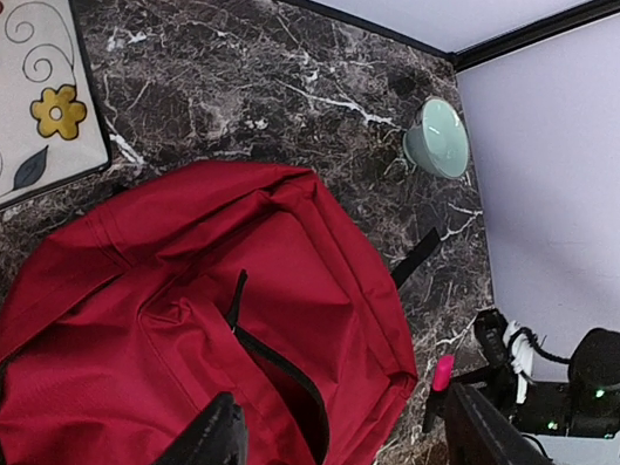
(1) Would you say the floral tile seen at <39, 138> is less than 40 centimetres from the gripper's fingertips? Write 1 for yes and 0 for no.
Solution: 1
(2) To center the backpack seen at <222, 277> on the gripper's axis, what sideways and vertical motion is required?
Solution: Aligning the claw with the backpack seen at <222, 277> in the tool frame takes 9.7 centimetres to the left and 10.0 centimetres down.
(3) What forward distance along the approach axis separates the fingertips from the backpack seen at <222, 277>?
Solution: 19.6 centimetres from the fingertips.
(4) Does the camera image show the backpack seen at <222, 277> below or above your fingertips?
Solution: The backpack seen at <222, 277> appears above the fingertips in the camera image.
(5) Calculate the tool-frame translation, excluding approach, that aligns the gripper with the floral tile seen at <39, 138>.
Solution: You'd move 23.8 centimetres to the left and 2.5 centimetres up.
